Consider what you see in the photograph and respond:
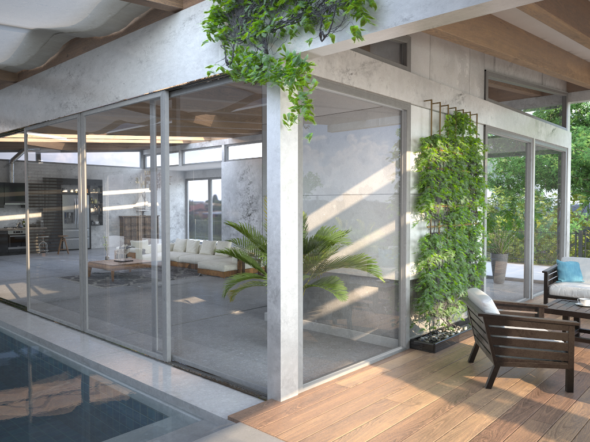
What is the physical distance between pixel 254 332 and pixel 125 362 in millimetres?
1634

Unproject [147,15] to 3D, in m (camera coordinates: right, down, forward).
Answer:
(-1.51, -2.11, 5.24)

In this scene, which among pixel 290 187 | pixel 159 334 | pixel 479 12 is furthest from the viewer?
pixel 159 334

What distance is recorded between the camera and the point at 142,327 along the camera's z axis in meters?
5.46

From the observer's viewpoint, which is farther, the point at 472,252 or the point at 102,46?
the point at 472,252

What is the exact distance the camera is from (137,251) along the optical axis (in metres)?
5.47

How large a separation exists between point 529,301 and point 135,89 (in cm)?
672

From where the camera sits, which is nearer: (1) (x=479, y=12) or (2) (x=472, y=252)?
(1) (x=479, y=12)

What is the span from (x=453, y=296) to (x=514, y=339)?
1700 millimetres

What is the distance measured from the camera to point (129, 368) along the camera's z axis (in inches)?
197

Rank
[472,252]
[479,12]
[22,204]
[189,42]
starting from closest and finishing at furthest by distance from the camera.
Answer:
1. [479,12]
2. [189,42]
3. [472,252]
4. [22,204]

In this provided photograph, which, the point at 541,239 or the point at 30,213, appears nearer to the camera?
the point at 30,213

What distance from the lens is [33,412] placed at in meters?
4.08

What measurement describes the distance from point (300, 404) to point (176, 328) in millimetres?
1742

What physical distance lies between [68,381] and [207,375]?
131 cm

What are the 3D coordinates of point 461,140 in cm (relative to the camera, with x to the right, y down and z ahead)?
(192, -93, 589)

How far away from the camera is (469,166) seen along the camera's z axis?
6.31 metres

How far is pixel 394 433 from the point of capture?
3495 millimetres

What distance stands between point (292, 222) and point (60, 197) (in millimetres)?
4057

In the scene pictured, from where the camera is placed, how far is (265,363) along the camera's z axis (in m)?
4.30

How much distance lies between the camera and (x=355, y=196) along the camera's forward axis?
4839mm

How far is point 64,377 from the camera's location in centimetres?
491

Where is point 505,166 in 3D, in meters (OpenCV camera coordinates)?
(3.14, -0.82, 7.62)
